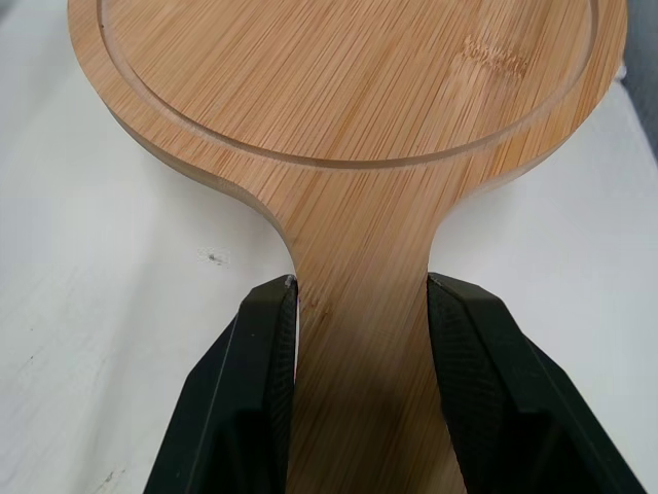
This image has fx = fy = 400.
Question: How far back from the lens is point (141, 263)?
Answer: 6 in, roughly.

Question: between point (270, 93) and point (1, 159) which is further from camera
Answer: Point (1, 159), it's more distant.

Question: What depth would a depth sensor at the camera report for point (105, 168)?
Answer: About 7 in from the camera.

Question: Tell me how far into the scene point (251, 270) sits, measured from the camera.
Answer: Point (251, 270) sits about 6 in away.

Question: Distance, point (442, 365) to point (270, 93)?
Answer: That's roughly 4 in.

Question: How far apart are point (1, 159) and point (141, 263) in real space, point to point?
Answer: The distance is about 3 in.

Question: Find the depth of point (438, 448).
Answer: Estimated at 3 in.

